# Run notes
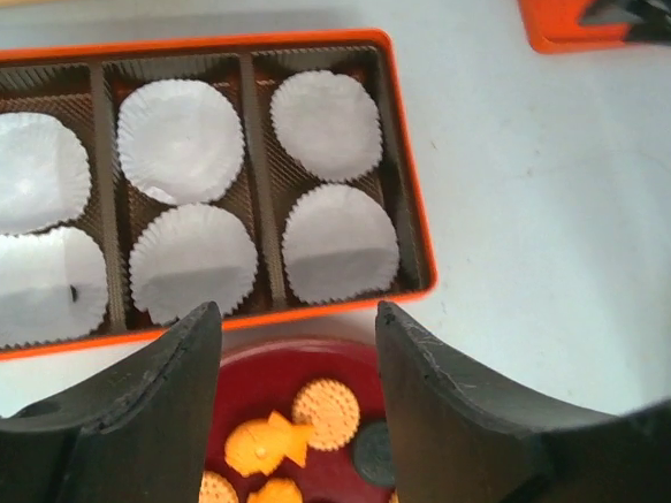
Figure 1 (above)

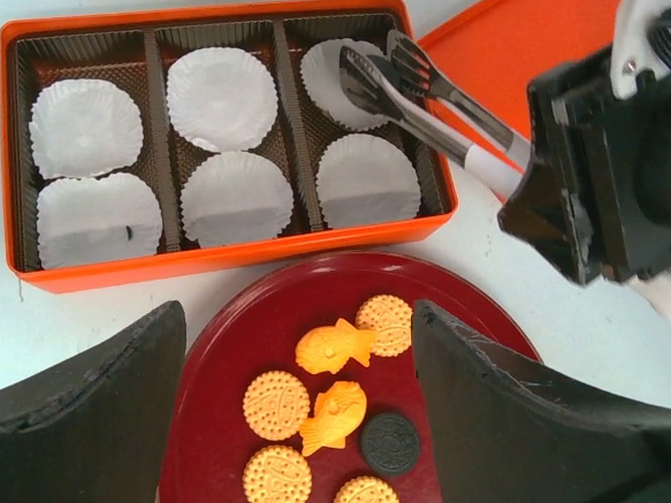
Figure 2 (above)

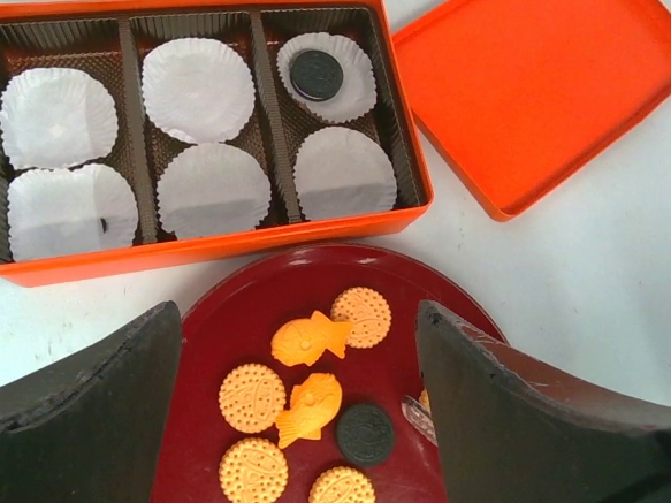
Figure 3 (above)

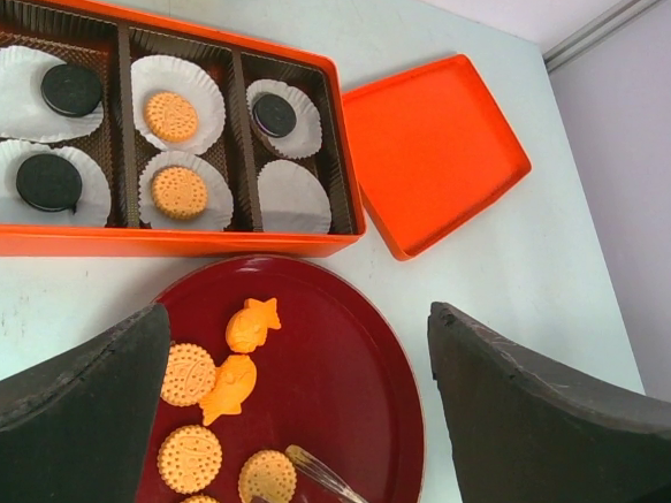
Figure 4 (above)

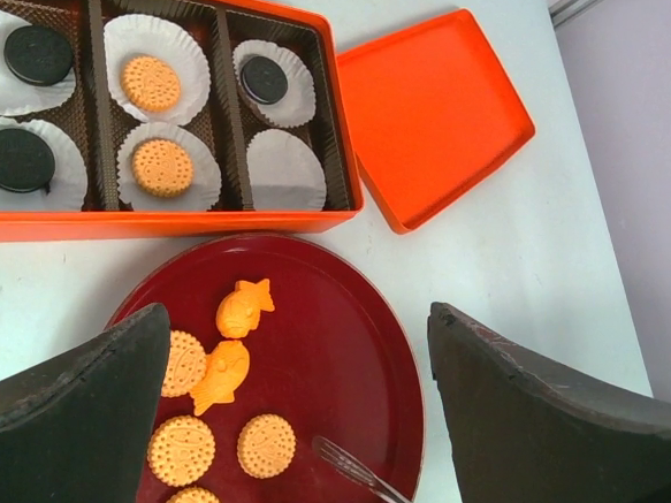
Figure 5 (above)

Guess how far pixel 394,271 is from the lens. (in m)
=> 0.523
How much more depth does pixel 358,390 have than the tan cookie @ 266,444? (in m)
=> 0.072
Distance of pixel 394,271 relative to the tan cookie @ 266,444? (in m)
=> 0.222
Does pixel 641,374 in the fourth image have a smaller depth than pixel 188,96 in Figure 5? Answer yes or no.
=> no
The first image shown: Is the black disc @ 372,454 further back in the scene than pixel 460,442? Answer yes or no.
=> yes
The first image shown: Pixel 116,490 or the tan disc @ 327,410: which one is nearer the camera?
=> pixel 116,490
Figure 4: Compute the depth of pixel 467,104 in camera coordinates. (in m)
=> 0.730
